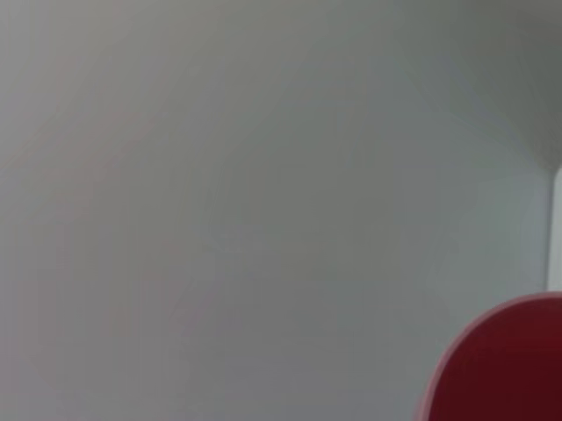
Q: whether the point at (73, 130) is farther from the viewer than the point at (396, 245)
A: No.
Q: Is it the case that the point at (116, 296) is closer to the camera than the point at (302, 146)?
A: Yes.
Q: i need the depth for the point at (232, 174)
Use cm. Just the number.
A: 50
